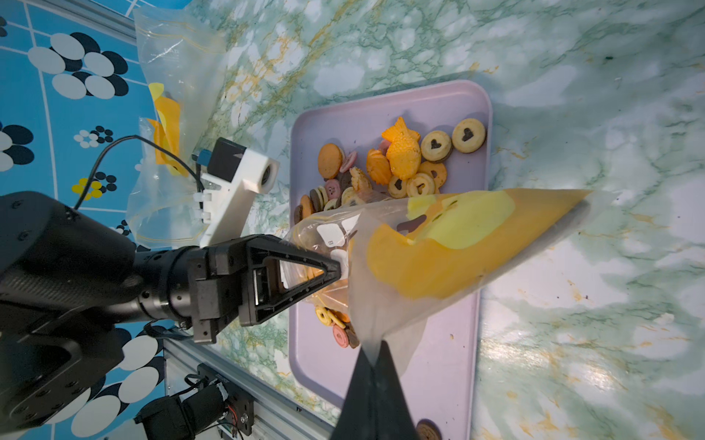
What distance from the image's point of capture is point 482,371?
24.3 cm

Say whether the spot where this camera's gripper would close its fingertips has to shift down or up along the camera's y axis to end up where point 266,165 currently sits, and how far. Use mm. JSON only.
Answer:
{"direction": "up", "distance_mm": 90}

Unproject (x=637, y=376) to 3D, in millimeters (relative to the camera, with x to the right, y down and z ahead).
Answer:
(208, 116, 188)

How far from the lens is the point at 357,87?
30.8cm

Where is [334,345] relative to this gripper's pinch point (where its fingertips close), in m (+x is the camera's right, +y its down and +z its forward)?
(-0.043, 0.116, 0.242)

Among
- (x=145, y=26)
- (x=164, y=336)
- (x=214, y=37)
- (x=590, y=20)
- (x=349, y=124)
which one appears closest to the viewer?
(x=590, y=20)

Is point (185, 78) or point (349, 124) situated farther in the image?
point (185, 78)

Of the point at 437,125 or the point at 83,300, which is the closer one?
the point at 83,300

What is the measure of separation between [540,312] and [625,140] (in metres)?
0.144

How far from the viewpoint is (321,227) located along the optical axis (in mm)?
219

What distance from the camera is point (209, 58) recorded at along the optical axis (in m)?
0.439

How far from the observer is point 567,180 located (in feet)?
0.676

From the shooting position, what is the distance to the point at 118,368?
609mm

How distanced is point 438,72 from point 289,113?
221mm

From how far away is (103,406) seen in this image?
1.938 feet

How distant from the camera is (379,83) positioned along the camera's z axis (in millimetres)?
292

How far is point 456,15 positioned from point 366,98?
0.116m

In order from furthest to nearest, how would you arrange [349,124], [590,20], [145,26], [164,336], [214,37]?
1. [164,336]
2. [214,37]
3. [145,26]
4. [349,124]
5. [590,20]

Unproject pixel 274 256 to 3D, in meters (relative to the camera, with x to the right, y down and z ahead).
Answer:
(-0.077, 0.032, 0.206)

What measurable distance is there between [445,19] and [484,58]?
0.059 meters

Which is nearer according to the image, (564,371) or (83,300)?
(83,300)

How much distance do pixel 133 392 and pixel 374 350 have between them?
35.76 inches

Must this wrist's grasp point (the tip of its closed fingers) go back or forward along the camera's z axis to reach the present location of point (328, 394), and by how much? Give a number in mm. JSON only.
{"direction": "back", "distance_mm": 25}

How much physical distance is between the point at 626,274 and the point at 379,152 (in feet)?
0.747

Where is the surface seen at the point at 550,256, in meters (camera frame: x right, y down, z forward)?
(0.159, 0.034, 0.213)

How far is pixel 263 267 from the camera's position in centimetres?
20.8

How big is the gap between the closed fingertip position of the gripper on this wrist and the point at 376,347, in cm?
2.0
